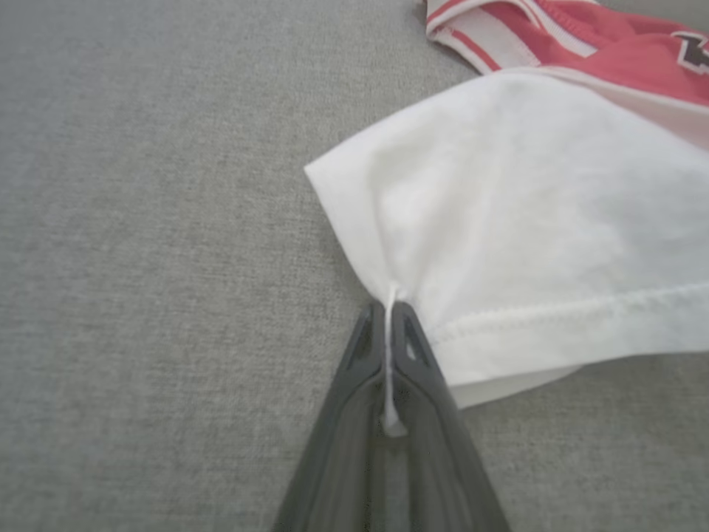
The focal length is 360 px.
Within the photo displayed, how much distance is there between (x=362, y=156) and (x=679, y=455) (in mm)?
121

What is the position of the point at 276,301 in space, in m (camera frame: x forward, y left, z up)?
(0.100, 0.021, -0.010)

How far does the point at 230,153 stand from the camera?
0.13m

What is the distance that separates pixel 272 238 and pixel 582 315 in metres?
0.09

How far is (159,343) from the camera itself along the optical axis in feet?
0.30

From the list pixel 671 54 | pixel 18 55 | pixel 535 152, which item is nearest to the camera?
pixel 535 152

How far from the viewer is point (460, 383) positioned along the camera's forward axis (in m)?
0.09

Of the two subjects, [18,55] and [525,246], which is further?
[18,55]

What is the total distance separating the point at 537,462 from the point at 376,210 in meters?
0.08

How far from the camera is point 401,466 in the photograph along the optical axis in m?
0.08

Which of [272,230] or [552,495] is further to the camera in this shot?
[272,230]

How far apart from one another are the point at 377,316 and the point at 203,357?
4.4 cm

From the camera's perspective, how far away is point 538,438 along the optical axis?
86mm

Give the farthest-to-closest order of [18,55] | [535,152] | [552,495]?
[18,55] > [535,152] > [552,495]

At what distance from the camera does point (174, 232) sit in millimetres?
109

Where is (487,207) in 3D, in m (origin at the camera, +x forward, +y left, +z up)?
(0.102, -0.038, 0.017)

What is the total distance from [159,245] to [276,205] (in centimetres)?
3.5

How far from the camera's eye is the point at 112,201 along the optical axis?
0.371ft

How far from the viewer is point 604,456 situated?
85 millimetres

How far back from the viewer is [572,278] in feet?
0.31

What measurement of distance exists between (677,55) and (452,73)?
0.09 metres

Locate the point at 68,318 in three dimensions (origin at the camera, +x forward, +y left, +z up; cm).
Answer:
(9.4, 7.1, -1.3)
